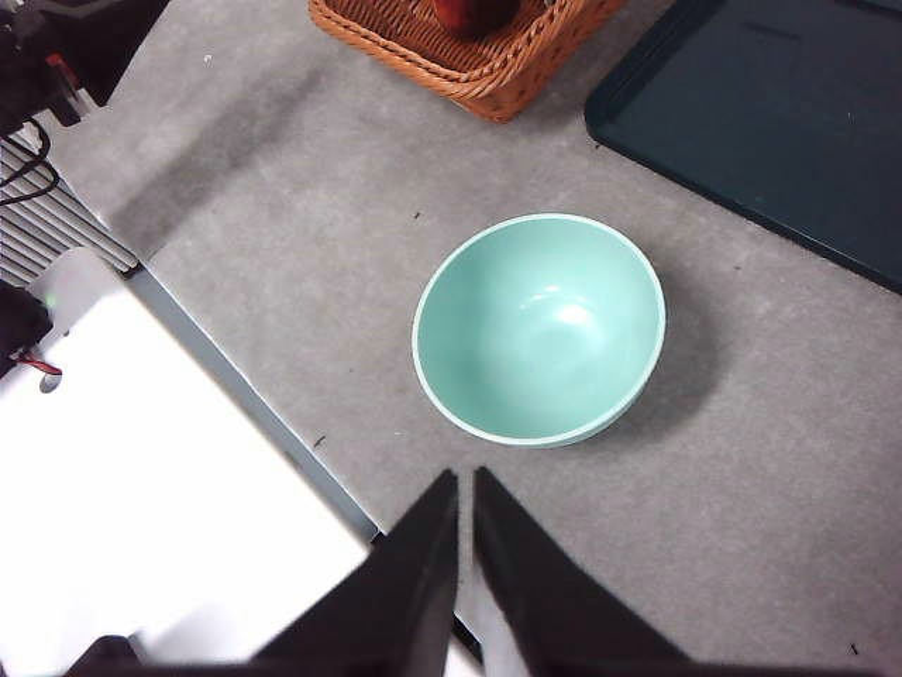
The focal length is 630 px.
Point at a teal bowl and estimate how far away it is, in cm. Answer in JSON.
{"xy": [539, 329], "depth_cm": 35.0}
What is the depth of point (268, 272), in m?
0.435
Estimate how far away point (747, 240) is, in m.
0.340
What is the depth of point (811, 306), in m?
0.315
